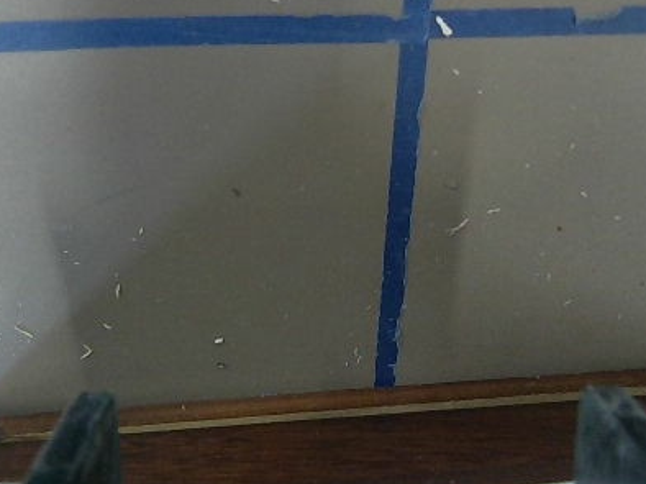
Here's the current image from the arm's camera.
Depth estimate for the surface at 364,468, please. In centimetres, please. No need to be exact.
30 centimetres

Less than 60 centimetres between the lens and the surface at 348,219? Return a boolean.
True

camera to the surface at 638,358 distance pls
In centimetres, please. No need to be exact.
35 centimetres

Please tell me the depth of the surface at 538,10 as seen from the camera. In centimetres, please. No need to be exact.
26 centimetres

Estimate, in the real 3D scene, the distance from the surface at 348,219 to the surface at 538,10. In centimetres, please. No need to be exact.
10 centimetres

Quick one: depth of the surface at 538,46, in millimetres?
265 millimetres

